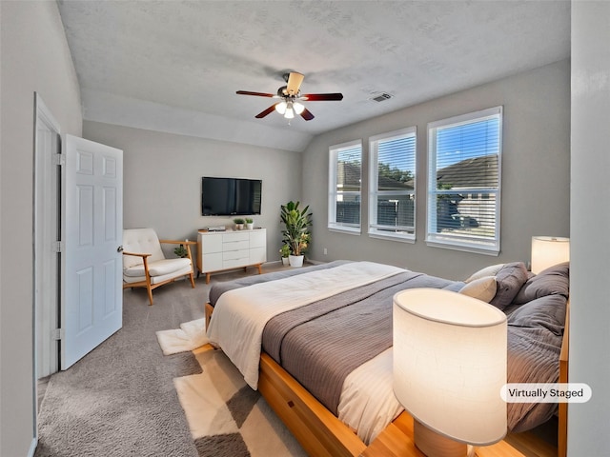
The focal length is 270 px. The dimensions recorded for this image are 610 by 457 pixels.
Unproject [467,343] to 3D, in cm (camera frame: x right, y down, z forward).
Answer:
(42, 30, 70)

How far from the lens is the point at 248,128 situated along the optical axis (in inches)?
202

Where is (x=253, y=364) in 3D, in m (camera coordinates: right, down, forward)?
(-0.33, 0.87, 1.73)

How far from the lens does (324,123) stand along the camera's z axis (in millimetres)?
5062

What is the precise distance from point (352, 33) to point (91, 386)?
348cm

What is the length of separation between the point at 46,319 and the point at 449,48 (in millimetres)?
4185

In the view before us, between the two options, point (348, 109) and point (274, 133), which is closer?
point (348, 109)

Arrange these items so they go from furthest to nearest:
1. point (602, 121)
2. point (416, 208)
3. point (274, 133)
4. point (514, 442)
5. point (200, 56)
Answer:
point (274, 133) > point (416, 208) > point (200, 56) > point (514, 442) > point (602, 121)

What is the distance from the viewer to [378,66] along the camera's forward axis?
2.91m

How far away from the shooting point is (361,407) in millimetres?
1139

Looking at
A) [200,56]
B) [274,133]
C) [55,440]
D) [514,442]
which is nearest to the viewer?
[514,442]

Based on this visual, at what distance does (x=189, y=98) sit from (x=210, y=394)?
3.75m

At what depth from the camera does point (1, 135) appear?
107 centimetres

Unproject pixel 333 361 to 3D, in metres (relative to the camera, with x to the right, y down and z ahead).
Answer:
(0.14, 0.66, 1.34)

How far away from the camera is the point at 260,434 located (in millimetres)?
1571

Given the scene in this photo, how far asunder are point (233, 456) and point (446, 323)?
141cm

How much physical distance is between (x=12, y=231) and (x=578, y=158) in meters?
2.01

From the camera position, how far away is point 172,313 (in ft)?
10.7

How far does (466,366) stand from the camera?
0.71m

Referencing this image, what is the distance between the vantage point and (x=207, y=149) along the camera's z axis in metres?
5.06

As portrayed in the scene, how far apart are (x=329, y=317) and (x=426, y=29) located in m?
2.50

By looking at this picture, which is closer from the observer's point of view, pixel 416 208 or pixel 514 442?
pixel 514 442
